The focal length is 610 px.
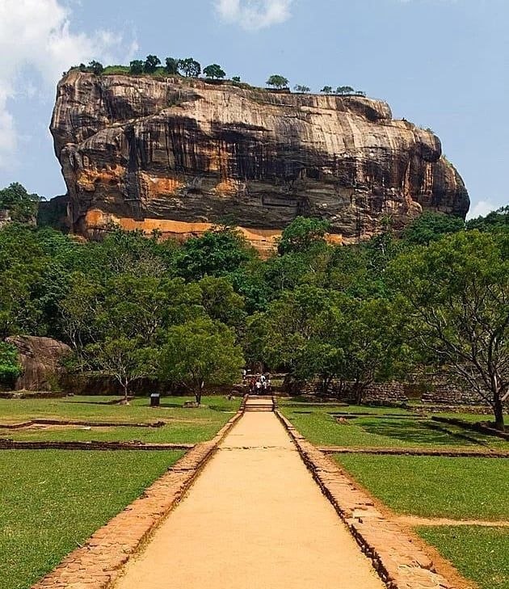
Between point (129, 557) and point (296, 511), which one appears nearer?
point (129, 557)

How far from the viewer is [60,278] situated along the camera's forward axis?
4922 centimetres

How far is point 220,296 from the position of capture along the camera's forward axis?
153ft

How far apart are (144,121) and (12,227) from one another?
68.7 feet

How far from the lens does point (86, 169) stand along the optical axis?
3066 inches

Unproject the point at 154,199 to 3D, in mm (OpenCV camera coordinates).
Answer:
(-12852, -12279, 78688)

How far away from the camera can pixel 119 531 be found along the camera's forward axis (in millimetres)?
6664

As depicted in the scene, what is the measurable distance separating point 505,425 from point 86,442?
52.0 ft

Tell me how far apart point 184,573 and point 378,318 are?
21.7 m

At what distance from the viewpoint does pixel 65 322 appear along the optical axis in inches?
1875

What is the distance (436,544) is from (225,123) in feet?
250

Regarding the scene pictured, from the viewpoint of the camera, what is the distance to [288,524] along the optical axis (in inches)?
296

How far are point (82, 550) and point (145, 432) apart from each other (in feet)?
40.2

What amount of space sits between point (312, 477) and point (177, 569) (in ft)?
17.6

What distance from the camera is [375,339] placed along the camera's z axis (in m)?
33.2

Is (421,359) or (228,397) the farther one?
(228,397)

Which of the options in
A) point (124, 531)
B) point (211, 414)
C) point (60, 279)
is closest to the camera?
point (124, 531)

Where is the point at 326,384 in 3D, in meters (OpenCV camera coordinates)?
(4.66, 5.78, 39.34)

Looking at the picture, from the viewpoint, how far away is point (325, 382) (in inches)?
1574

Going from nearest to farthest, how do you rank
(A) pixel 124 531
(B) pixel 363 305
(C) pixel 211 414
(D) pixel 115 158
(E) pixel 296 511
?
(A) pixel 124 531
(E) pixel 296 511
(C) pixel 211 414
(B) pixel 363 305
(D) pixel 115 158

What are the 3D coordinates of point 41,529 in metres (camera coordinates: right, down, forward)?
(-2.50, 2.76, 7.17)

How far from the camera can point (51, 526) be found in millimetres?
7316

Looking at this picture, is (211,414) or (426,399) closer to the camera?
(211,414)
